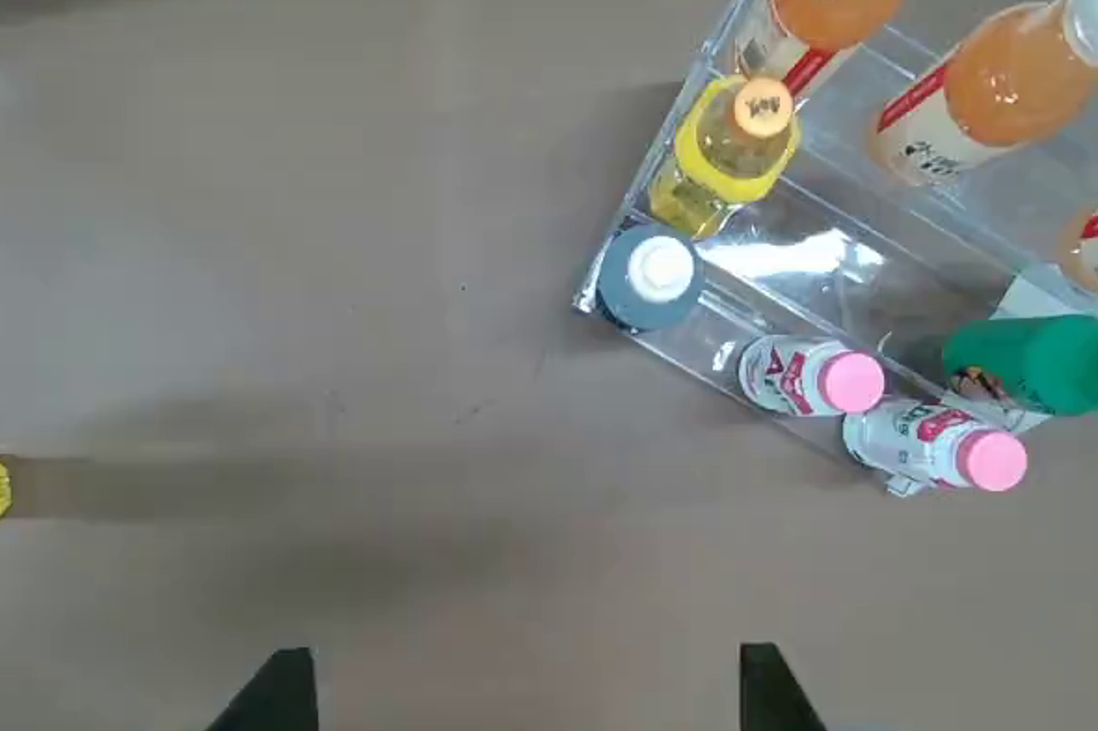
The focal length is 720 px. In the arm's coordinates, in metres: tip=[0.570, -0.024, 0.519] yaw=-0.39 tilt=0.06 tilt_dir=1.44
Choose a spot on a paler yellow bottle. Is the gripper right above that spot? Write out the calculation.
Paler yellow bottle: pixel (739, 134)
Spot straight below the gripper: (575, 425)
Gap right in the picture: about 0.087 m
Gap up in the picture: about 0.171 m
Picture right, in the arm's axes = (cos(yaw), sin(yaw)) = (cos(-0.39), sin(-0.39)) = (0.925, -0.380)
Picture up, in the arm's axes = (-sin(yaw), cos(yaw)) = (0.380, 0.925)
Move = gap right * picture right + gap up * picture up = 0.087 * (0.925, -0.380) + 0.171 * (0.380, 0.925) = (0.145, 0.125) m
New position = tip + move = (0.570, -0.024) + (0.145, 0.125) = (0.715, 0.101) m
Length of the move = sqrt(0.145^2 + 0.125^2) = 0.191 m
Lined up (within 0.02 m)? 0.191 >= 0.02, so no
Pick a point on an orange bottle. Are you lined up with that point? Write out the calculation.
Orange bottle: pixel (1031, 64)
Spot straight below the gripper: (575, 425)
Gap right in the picture: about 0.204 m
Gap up in the picture: about 0.188 m
Picture right, in the arm's axes = (cos(yaw), sin(yaw)) = (cos(-0.39), sin(-0.39)) = (0.925, -0.380)
Picture up, in the arm's axes = (-sin(yaw), cos(yaw)) = (0.380, 0.925)
Move = gap right * picture right + gap up * picture up = 0.204 * (0.925, -0.380) + 0.188 * (0.380, 0.925) = (0.260, 0.096) m
New position = tip + move = (0.570, -0.024) + (0.260, 0.096) = (0.830, 0.072) m
Length of the move = sqrt(0.260^2 + 0.096^2) = 0.277 m
Lined up (within 0.02 m)? 0.277 >= 0.02, so no
